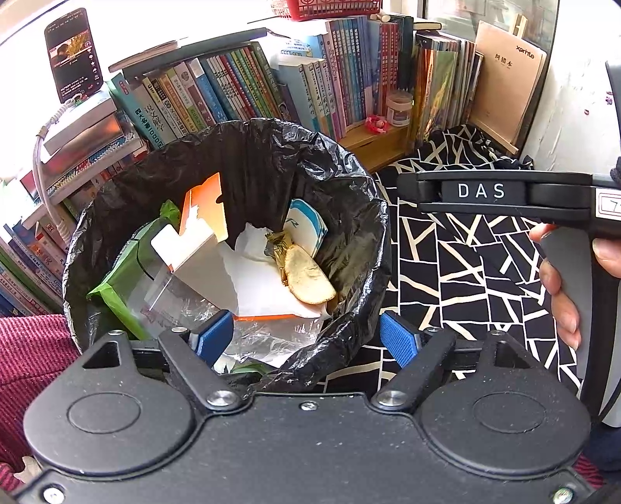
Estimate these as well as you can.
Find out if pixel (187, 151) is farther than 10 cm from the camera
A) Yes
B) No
A) Yes
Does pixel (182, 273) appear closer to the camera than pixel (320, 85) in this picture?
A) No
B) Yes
B) Yes
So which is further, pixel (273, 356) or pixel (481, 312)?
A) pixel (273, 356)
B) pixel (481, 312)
B) pixel (481, 312)
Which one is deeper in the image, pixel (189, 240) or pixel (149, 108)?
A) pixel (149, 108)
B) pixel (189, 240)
A) pixel (149, 108)
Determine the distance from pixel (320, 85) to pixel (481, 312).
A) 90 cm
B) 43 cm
B) 43 cm
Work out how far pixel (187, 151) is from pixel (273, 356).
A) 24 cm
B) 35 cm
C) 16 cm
A) 24 cm
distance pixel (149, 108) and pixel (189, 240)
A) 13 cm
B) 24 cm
B) 24 cm
